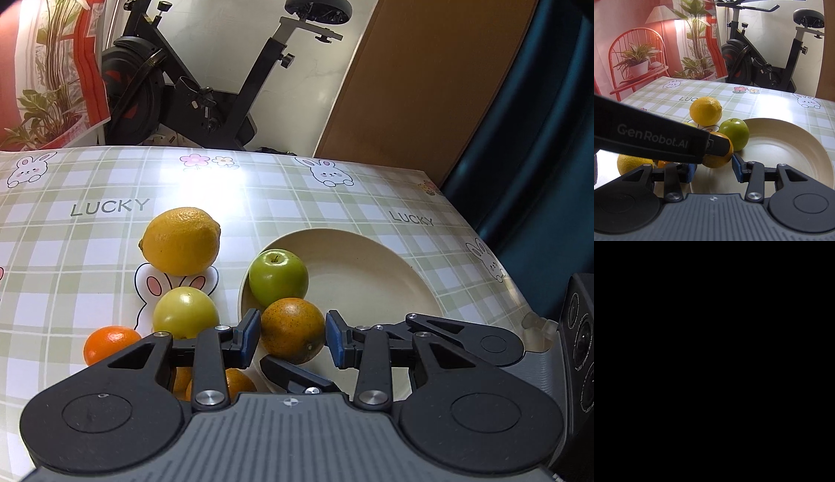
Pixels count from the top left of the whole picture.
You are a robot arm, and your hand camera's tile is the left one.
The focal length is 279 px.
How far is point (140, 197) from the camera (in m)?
0.27
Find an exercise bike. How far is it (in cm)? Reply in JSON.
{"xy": [207, 93], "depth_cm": 68.7}
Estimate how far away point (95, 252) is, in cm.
20.4
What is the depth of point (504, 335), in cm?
12.7
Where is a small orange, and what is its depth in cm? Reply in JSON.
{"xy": [109, 342], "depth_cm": 13.4}
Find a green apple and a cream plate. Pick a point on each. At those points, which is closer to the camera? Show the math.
Green apple: pixel (277, 275), depth ≈ 19.3 cm
Cream plate: pixel (375, 282), depth ≈ 27.0 cm
Depths: 19.3 < 27.0
Answer: green apple
